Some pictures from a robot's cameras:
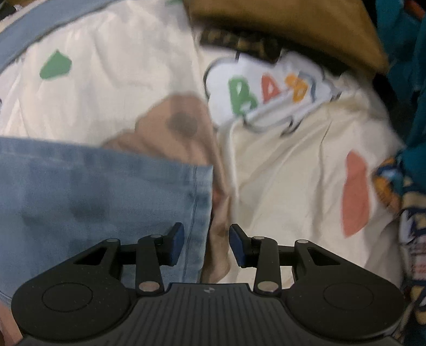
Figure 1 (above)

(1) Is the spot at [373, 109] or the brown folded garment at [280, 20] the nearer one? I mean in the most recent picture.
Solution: The brown folded garment at [280, 20] is in front.
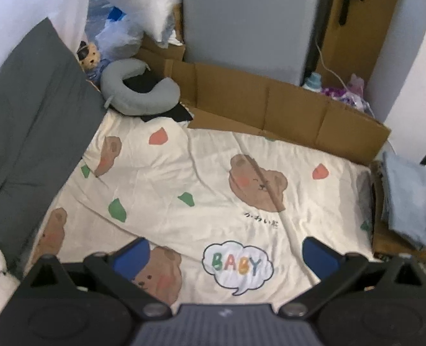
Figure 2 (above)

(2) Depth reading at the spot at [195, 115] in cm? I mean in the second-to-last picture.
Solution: Maybe 18.5 centimeters.
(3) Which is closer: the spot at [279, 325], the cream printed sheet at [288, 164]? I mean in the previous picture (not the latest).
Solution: That would be the spot at [279, 325].
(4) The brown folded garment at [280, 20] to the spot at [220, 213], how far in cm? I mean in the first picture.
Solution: 19.8 centimeters
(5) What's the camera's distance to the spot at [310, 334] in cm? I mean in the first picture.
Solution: The camera is 3.4 centimeters from the spot at [310, 334].
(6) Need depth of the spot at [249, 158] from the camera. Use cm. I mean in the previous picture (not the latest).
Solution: Close to 18.1 centimeters.
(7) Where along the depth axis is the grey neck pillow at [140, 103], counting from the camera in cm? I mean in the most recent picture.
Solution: Maybe 76.7 centimeters.
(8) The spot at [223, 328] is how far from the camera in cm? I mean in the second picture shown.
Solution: Close to 4.9 centimeters.
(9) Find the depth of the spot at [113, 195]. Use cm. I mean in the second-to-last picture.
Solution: Its depth is about 16.2 centimeters.
